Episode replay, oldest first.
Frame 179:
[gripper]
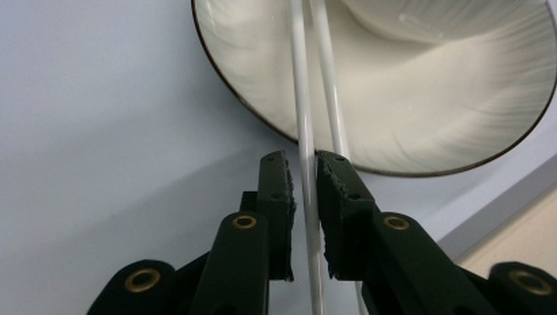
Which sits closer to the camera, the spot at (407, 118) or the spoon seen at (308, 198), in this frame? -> The spoon seen at (308, 198).
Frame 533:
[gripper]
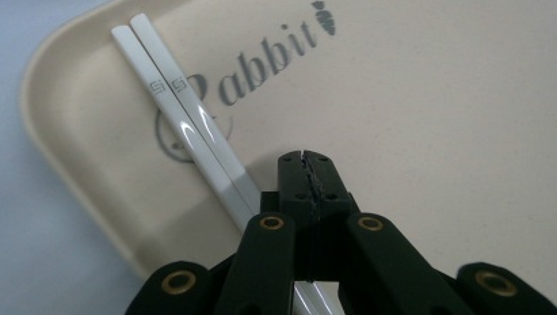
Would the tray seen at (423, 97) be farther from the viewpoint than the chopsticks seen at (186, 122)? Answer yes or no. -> Yes.
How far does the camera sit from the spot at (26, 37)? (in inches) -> Around 4.6 inches.
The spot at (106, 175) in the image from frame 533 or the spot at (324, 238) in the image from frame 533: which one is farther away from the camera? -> The spot at (106, 175) in the image from frame 533.
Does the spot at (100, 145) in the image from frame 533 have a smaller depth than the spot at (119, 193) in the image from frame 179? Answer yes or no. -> Yes.
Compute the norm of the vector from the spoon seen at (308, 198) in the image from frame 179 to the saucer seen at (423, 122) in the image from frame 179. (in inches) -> Around 3.4 inches.
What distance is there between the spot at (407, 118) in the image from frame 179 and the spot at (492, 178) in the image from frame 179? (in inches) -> Around 2.2 inches.
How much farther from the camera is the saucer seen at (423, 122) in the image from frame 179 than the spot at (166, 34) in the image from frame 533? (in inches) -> 0.8 inches.
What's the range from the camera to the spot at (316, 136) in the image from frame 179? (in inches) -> Around 5.1 inches.
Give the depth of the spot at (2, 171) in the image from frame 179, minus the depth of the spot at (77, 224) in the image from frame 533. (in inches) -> 1.1 inches.
